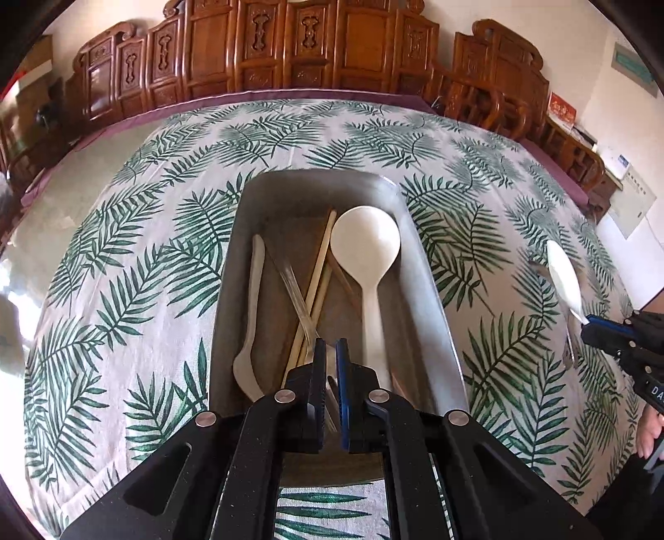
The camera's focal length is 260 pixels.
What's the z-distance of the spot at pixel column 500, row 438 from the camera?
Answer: Estimated at 13.4 centimeters.
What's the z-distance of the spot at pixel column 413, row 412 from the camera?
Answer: Estimated at 7.0 centimeters.
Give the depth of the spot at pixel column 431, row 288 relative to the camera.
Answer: Roughly 14.0 centimeters.
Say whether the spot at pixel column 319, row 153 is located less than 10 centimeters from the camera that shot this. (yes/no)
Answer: No.
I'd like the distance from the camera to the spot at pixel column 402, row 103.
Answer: Approximately 83.2 centimeters.
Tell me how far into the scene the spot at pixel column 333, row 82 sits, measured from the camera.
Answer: That's 87.9 centimeters.
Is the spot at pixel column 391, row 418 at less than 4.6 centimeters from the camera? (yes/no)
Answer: No.
